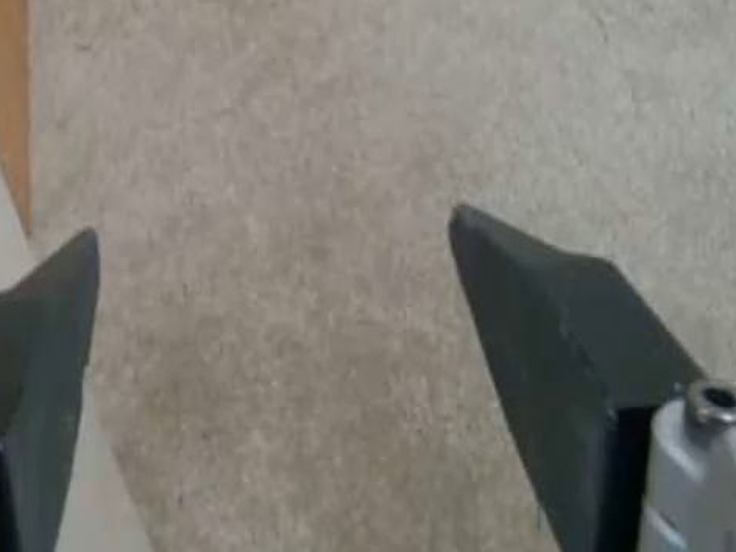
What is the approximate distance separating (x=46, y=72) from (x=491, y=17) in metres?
0.391

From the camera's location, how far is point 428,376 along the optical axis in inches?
19.46

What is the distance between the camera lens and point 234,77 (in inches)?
24.65

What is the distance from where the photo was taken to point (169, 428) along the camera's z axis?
477 mm

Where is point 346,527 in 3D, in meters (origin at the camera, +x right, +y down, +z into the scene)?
(-0.014, 0.108, 0.450)

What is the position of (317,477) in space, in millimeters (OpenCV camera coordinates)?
(-32, 90, 463)

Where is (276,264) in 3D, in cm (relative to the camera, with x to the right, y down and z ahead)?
(-6.6, -0.6, 53.4)

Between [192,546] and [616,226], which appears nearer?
[192,546]

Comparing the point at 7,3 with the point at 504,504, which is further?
the point at 7,3

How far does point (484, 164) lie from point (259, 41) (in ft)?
0.694

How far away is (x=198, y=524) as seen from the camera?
450 millimetres

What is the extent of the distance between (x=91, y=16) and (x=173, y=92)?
13.1 centimetres

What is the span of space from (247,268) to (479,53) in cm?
23.4

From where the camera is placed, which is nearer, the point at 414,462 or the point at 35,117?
the point at 414,462

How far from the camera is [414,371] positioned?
49.6cm

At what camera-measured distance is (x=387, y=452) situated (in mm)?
470

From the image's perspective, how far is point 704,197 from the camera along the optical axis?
21.61 inches

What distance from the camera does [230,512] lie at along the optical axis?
0.454m

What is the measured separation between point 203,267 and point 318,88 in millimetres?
160

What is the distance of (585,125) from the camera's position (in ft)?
1.917

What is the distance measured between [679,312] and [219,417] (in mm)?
288
